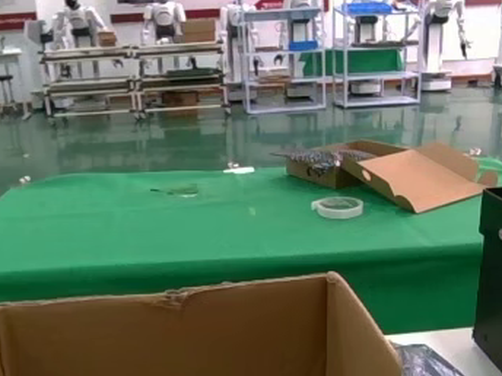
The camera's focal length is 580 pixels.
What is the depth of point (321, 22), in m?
6.516
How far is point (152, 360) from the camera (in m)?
0.404
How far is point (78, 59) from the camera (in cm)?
666.4
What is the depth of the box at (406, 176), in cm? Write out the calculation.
Actual size: about 43.7 cm
Endpoints: (289, 172), (496, 180)
Size in the image = sqrt((496 - 289)^2 + (180 - 172)^2) = 207 px
Depth = focal length * actual size / size in the image = 580 * 43.7 / 207 = 122.4 cm
